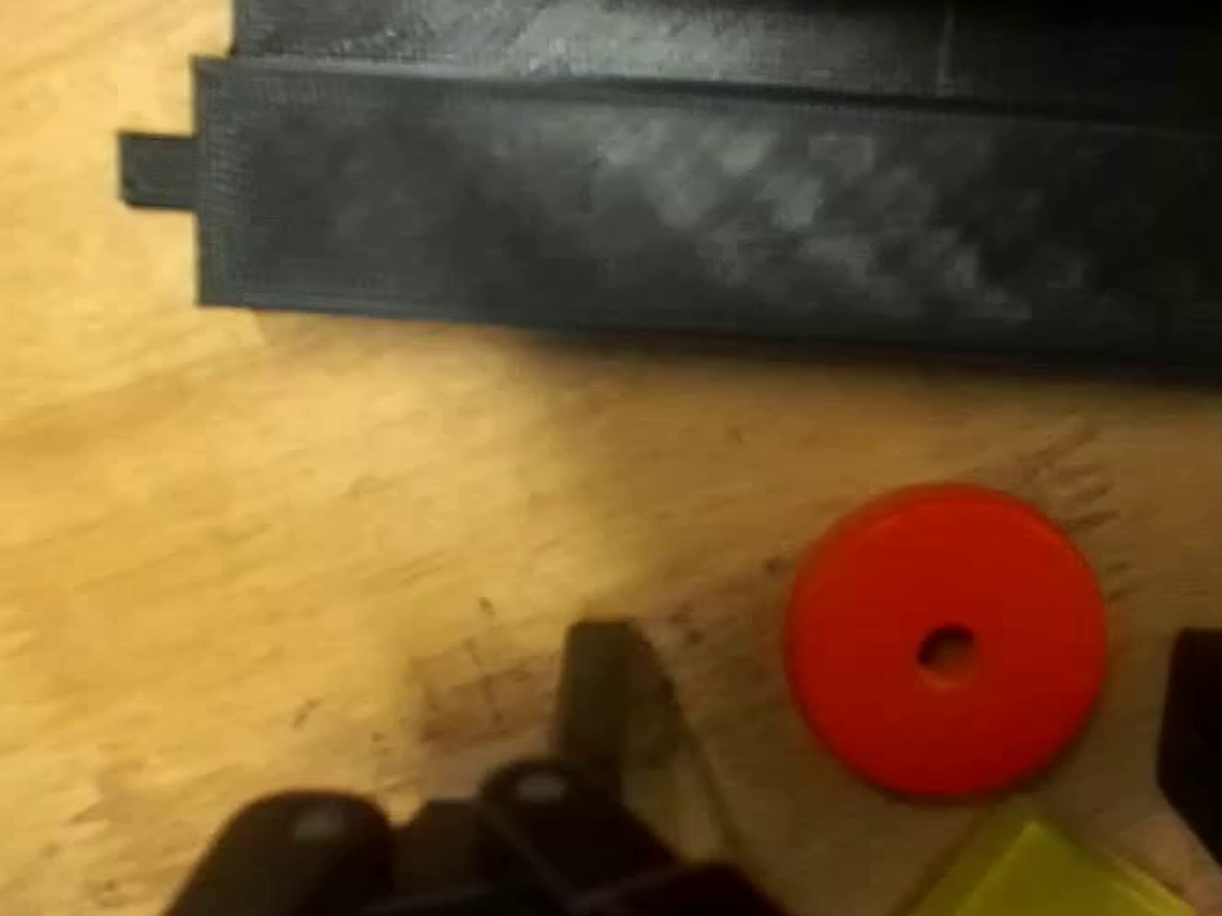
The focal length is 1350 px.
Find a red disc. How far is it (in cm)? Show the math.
Location: (948, 612)
Edge pixels: (786, 640), (1106, 640)
Size in the image = 1106 − 786 = 320 px
Actual size ≈ 3.6 cm
Distance from the camera = focal length × actual size ÷ size in the image = 1350 × 3.6 ÷ 320 = 15.2 cm
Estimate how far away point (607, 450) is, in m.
0.158
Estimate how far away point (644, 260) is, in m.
0.138
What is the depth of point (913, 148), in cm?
13.5
